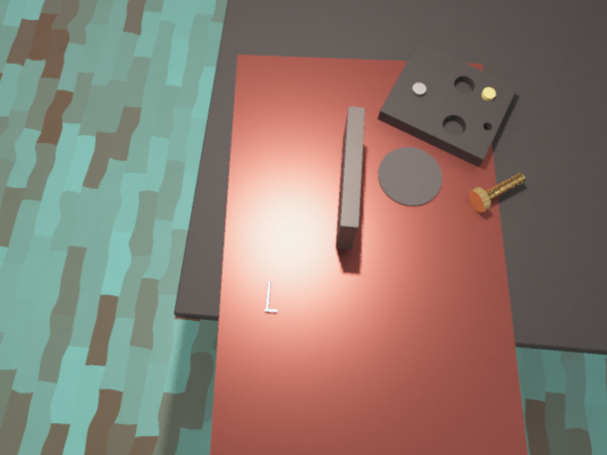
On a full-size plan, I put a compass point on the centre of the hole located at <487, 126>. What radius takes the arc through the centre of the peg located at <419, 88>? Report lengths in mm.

127 mm

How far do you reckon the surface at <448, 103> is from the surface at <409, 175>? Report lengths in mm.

140 mm

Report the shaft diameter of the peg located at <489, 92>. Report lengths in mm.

20 mm

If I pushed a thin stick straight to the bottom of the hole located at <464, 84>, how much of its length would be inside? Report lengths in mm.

17 mm

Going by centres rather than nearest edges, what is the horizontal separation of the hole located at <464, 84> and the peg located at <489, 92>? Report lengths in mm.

42 mm

